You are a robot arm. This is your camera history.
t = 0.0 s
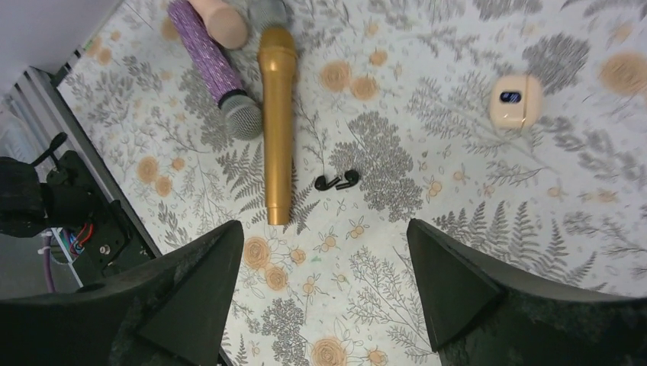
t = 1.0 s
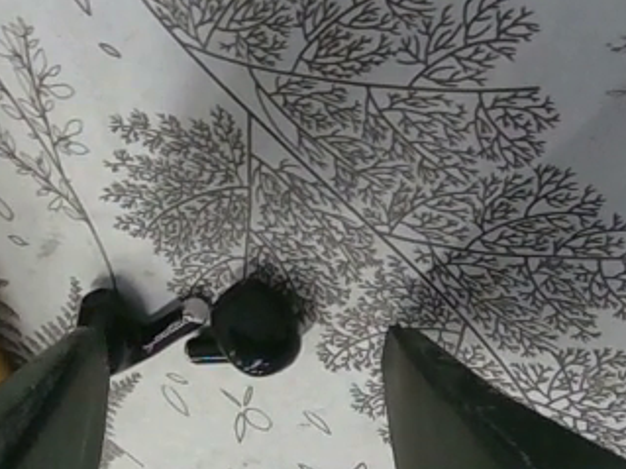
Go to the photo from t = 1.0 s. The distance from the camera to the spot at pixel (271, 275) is 16 cm.
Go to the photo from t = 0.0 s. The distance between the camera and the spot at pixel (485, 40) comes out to 35 cm.
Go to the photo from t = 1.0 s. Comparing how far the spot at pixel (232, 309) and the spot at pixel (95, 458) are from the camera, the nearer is the spot at pixel (95, 458).
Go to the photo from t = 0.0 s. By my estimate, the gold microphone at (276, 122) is 38 cm from the camera.
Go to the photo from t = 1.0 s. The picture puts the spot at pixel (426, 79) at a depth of 12 cm.
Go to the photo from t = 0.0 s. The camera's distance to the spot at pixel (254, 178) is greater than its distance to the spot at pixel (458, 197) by 8 cm.
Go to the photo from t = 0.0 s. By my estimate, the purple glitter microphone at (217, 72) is 41 cm from the camera.
